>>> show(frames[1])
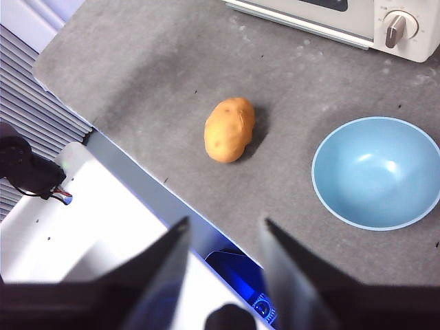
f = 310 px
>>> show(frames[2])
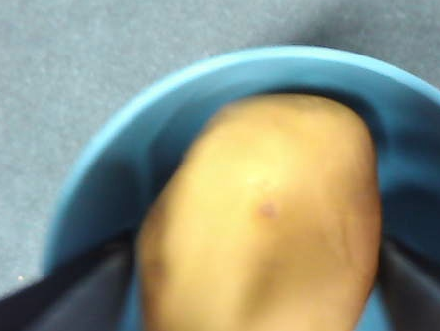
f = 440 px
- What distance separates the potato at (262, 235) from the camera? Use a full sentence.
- Along the camera's viewing axis, the potato at (262, 235) is 10.0 cm out.
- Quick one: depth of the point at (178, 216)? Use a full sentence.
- The camera sees the point at (178, 216) at a depth of 10.7 cm.
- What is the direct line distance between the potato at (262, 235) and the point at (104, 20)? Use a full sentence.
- A string stretched from the potato at (262, 235) to the point at (104, 20) would measure 10.8 cm.
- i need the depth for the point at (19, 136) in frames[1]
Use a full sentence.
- The camera sees the point at (19, 136) in frames[1] at a depth of 46.1 cm.
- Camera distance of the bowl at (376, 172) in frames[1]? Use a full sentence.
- The z-distance from the camera to the bowl at (376, 172) in frames[1] is 36.1 cm.
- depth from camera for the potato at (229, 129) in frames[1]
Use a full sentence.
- The estimated depth of the potato at (229, 129) in frames[1] from the camera is 40.0 cm.
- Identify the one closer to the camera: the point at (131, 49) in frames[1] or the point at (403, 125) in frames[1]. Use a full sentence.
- Of the point at (131, 49) in frames[1] and the point at (403, 125) in frames[1], nearest the camera position is the point at (403, 125) in frames[1].
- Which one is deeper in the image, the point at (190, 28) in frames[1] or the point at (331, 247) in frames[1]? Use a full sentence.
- Of the point at (331, 247) in frames[1] and the point at (190, 28) in frames[1], the one farther from the camera is the point at (190, 28) in frames[1].
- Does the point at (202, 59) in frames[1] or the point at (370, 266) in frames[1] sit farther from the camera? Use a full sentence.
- Of the point at (202, 59) in frames[1] and the point at (370, 266) in frames[1], the one sitting further away is the point at (202, 59) in frames[1].
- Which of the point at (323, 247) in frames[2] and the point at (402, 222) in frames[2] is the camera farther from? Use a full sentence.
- Ranking the point at (323, 247) in frames[2] and the point at (402, 222) in frames[2] by depth, the farther comes out as the point at (402, 222) in frames[2].
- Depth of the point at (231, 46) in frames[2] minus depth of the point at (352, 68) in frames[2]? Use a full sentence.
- From the camera, the point at (231, 46) in frames[2] is more distant than the point at (352, 68) in frames[2] by 5.7 cm.
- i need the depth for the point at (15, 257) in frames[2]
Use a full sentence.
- The estimated depth of the point at (15, 257) in frames[2] from the camera is 17.0 cm.
